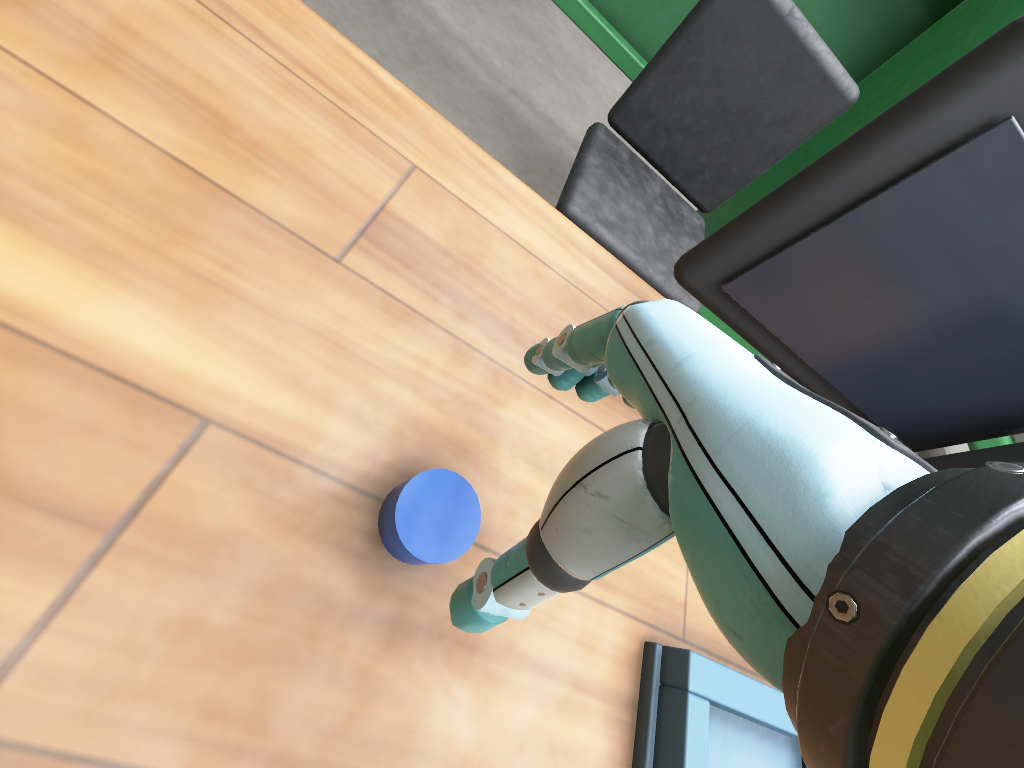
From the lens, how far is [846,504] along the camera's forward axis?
2.48 inches

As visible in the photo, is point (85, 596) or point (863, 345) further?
point (863, 345)

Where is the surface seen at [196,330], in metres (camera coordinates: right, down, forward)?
(-0.158, -0.027, 0.211)

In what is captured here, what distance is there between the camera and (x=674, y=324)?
116 millimetres

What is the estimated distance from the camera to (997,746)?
0.129 ft

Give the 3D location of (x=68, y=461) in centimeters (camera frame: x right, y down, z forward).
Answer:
(-17.9, 3.1, 17.0)

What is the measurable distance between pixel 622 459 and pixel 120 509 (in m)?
0.20

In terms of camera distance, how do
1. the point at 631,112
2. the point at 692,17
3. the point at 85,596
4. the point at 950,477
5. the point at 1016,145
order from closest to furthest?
the point at 950,477
the point at 85,596
the point at 1016,145
the point at 692,17
the point at 631,112

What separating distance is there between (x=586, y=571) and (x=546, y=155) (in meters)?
2.20

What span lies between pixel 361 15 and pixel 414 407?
2.10 metres

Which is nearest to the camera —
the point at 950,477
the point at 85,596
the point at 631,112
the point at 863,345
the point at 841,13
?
the point at 950,477

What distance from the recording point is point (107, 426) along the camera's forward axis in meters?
0.18

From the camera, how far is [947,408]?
0.36 meters

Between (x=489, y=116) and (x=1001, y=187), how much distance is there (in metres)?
1.99

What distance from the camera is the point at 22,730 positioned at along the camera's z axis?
14.2 centimetres

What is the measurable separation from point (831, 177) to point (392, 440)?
30.9 centimetres

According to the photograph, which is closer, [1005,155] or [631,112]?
[1005,155]

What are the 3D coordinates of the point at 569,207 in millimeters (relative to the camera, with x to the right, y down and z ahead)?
(138, -424, 1011)

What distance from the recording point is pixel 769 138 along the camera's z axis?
1.15 meters

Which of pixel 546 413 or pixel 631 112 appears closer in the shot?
pixel 546 413

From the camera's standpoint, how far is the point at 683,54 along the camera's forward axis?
1059 mm

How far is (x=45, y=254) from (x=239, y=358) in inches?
3.46

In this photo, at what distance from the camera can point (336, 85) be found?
12.51 inches
